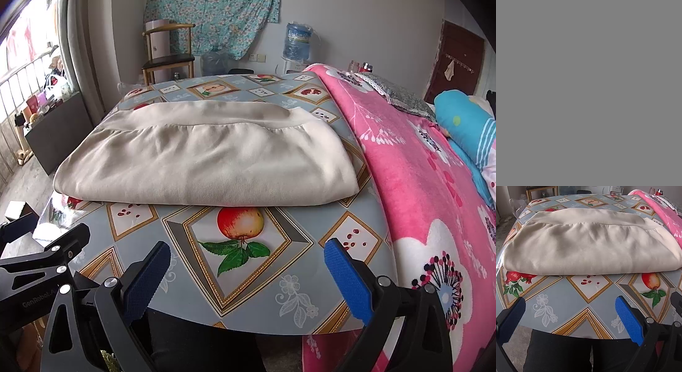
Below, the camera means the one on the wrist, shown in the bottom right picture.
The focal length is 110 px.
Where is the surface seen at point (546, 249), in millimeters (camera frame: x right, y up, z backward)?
(-88, 62, -220)

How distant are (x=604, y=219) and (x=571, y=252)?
16.1 centimetres

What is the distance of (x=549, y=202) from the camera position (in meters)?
0.433

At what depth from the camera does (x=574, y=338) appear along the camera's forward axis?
192 millimetres

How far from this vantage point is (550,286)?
0.205 meters

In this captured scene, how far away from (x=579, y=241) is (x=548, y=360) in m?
0.268

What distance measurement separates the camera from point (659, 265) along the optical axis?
0.234m

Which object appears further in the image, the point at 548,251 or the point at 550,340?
the point at 548,251

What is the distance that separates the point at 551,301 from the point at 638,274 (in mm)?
198

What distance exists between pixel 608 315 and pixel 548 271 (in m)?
0.137

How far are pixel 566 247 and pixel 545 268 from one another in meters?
0.070

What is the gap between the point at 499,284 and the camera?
0.189 metres

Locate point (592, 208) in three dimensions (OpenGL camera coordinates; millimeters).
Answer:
(26, 305, -421)

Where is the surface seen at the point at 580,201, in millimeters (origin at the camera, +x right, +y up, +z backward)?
(-29, 382, -459)

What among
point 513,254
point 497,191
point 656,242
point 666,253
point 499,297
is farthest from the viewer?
point 497,191

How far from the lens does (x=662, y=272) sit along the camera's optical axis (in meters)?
0.264

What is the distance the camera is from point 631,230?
296 millimetres

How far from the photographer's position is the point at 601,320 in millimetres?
188

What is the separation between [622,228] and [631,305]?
0.208 meters

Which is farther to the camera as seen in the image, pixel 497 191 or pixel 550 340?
pixel 497 191

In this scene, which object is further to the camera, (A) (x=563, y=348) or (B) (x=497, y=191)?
(B) (x=497, y=191)

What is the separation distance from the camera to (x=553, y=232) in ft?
0.815

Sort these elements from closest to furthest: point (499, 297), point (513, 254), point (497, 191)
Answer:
point (499, 297) < point (513, 254) < point (497, 191)
